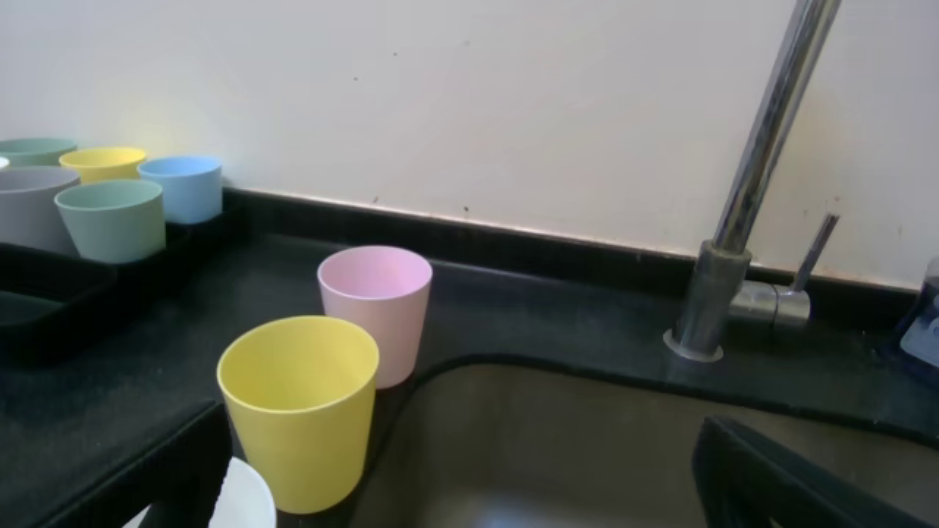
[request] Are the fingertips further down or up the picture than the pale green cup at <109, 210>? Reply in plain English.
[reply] The fingertips are further down in the picture.
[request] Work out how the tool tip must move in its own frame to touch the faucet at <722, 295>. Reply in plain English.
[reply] The TCP reaches the faucet at <722, 295> after a tool-frame translation of 196 mm to the right, 123 mm down and 251 mm forward.
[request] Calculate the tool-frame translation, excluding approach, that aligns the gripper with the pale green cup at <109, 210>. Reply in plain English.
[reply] In the tool frame, pointing the fingers straight at the pale green cup at <109, 210> calls for a shift of 284 mm to the left and 62 mm down.
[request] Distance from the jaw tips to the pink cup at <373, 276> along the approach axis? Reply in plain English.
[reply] Ignoring sideways offset, the pink cup at <373, 276> is ahead of the fingertips along the approach axis by 233 mm.
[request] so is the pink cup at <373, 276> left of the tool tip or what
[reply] yep
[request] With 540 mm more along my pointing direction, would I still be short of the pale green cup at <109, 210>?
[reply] nope
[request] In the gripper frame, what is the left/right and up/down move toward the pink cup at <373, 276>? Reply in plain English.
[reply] The alignment correction needed for the pink cup at <373, 276> in the gripper's frame is 73 mm to the left and 98 mm down.
